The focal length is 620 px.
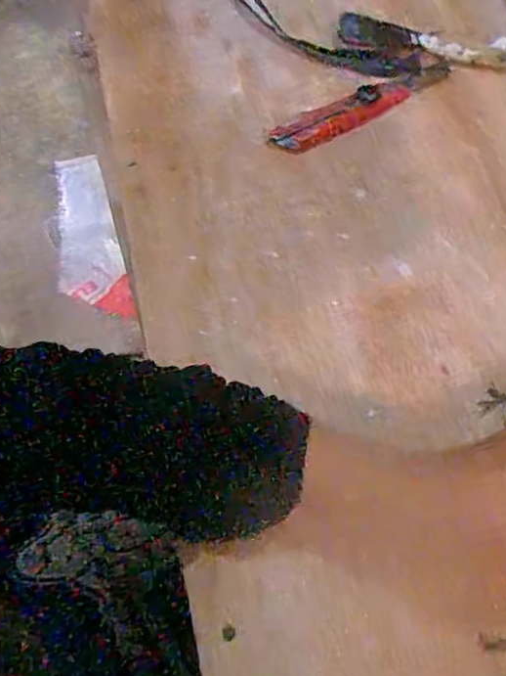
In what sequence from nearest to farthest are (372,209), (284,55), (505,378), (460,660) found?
(460,660) → (505,378) → (372,209) → (284,55)

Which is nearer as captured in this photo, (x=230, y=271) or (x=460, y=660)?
(x=460, y=660)

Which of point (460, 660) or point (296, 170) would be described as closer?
point (460, 660)

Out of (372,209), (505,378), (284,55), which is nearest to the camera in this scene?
(505,378)

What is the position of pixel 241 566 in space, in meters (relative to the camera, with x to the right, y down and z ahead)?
(-0.007, 0.135, 0.371)

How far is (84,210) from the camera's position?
4.935 feet

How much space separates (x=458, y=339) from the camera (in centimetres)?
44.4

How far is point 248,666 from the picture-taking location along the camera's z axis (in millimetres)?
353

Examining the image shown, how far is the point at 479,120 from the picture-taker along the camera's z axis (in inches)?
20.95

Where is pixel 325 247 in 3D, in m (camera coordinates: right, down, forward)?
(0.056, -0.069, 0.469)

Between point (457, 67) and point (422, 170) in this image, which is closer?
point (422, 170)

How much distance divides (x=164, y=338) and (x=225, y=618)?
17.8 centimetres

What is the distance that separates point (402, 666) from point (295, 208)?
321 millimetres

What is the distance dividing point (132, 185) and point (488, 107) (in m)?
0.320

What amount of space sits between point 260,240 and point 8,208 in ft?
3.952

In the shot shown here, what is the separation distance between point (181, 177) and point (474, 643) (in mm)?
387

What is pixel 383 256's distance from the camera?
1.531ft

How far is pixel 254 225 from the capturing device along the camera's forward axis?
0.480 meters

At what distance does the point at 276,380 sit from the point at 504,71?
376 mm

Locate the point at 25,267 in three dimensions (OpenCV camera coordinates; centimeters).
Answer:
(-57.3, -17.8, 155.9)

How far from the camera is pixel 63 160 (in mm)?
1525

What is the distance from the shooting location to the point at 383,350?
0.435 m

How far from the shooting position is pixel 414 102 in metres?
0.539
